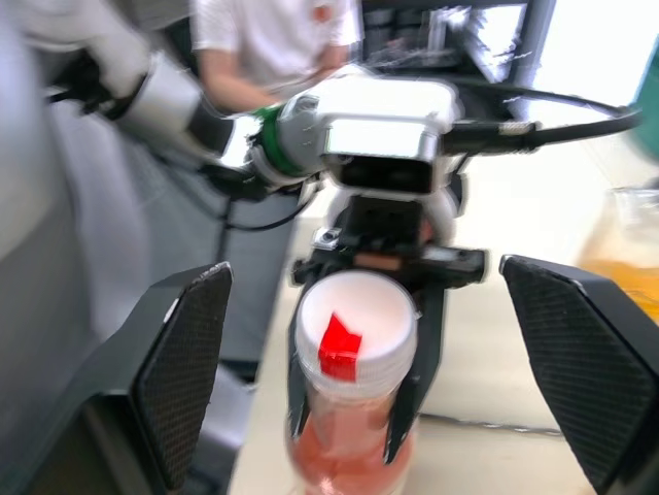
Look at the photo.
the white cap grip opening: 1.5 inches.
